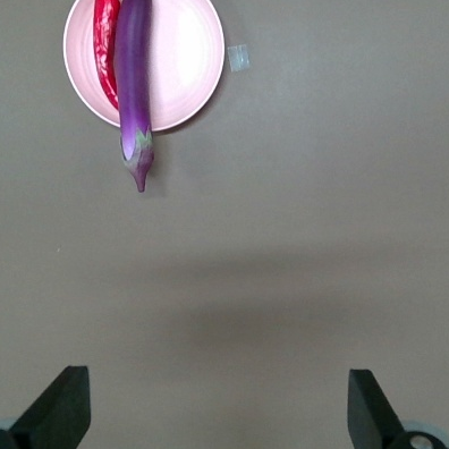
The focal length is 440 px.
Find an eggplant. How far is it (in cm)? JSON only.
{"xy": [133, 41], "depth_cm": 51.6}
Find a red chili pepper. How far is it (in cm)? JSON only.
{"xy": [107, 2], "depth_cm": 52.3}
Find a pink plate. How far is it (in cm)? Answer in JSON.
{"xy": [188, 41], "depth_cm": 55.0}
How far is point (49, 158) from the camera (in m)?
0.579
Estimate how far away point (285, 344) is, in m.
0.601
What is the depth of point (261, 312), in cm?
59.6
